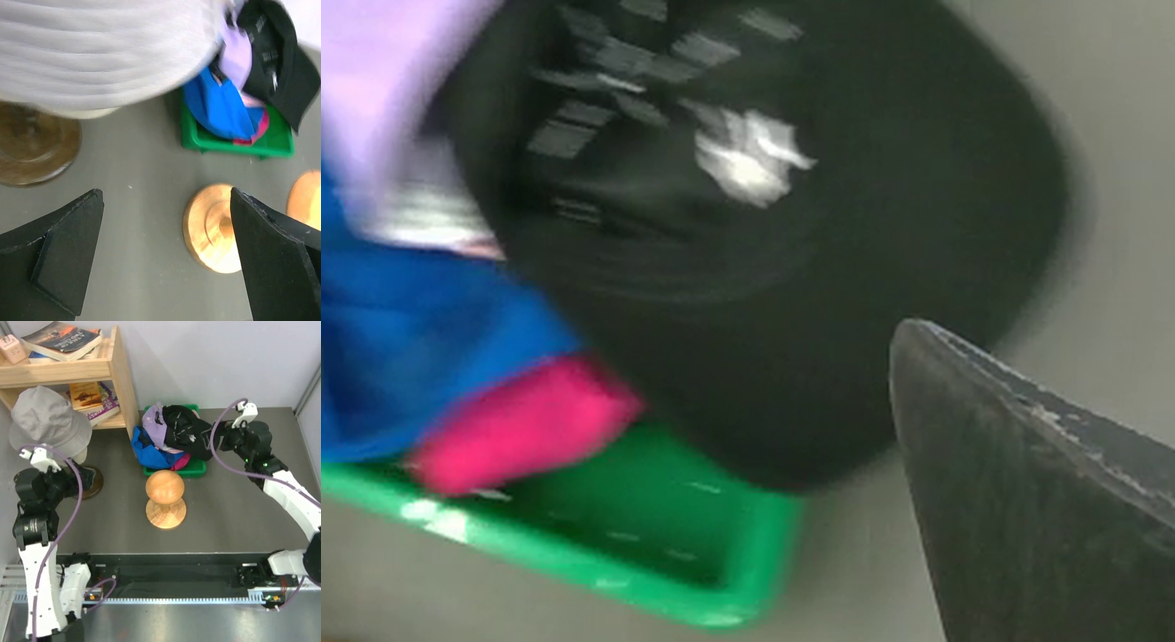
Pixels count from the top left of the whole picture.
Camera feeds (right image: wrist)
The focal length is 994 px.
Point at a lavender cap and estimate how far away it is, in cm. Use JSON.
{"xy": [387, 1], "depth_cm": 38.3}
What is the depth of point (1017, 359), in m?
0.379
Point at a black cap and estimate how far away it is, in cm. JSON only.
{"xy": [754, 125], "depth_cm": 36.8}
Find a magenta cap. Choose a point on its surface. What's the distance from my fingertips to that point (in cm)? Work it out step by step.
Where the fingertips would meet: pixel (602, 342), depth ≈ 14.9 cm
Magenta cap: pixel (527, 423), depth ≈ 35.5 cm
Ahead = object depth - fingertip depth = 35.5 - 14.9 = 20.6 cm
Right of the fingertips ≈ -3.2 cm
Down from the fingertips ≈ 5.7 cm
Total distance = √(ahead² + right² + down²) = √(20.6² + (-3.2)² + 5.7²) = 21.6 cm
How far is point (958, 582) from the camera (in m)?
0.121
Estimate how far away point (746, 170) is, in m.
0.365
